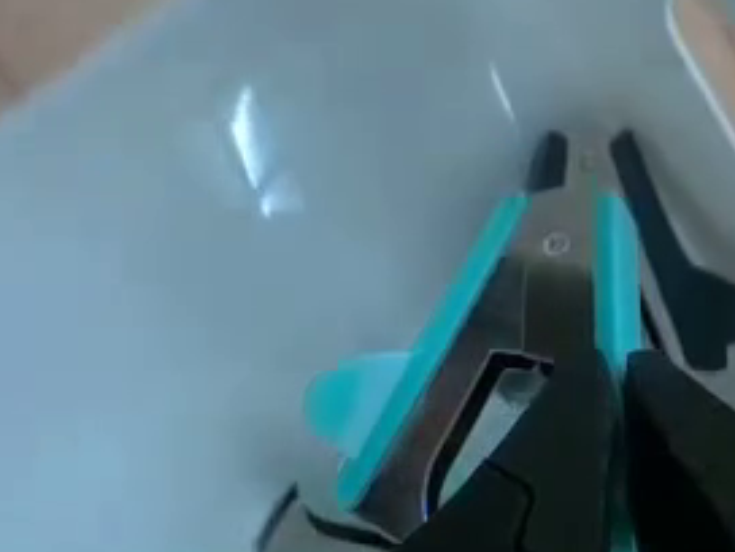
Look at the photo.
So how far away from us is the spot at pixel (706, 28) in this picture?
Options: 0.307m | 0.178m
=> 0.178m
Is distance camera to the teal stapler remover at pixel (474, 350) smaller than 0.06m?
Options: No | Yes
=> No
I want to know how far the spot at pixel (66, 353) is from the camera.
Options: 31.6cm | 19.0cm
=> 19.0cm
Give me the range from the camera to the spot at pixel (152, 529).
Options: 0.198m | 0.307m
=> 0.198m
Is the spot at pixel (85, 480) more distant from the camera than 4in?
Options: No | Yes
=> Yes
